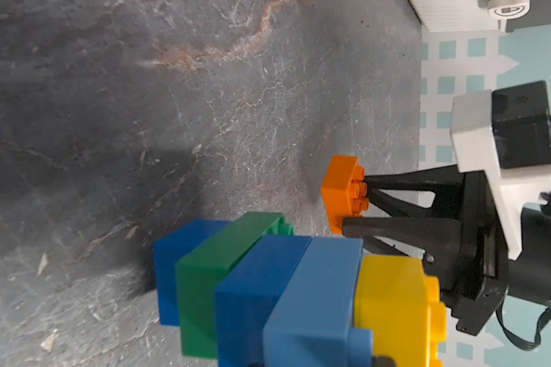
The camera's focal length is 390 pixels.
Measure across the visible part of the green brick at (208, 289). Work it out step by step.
Real span ≈ 5.2 cm
Opposite edges: (180, 336), (256, 212)
Span in pixels = √((256 − 180)² + (336 − 212)²) = 145 px
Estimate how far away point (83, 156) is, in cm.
13.3
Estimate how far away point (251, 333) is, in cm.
10.8
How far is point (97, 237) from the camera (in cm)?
13.9
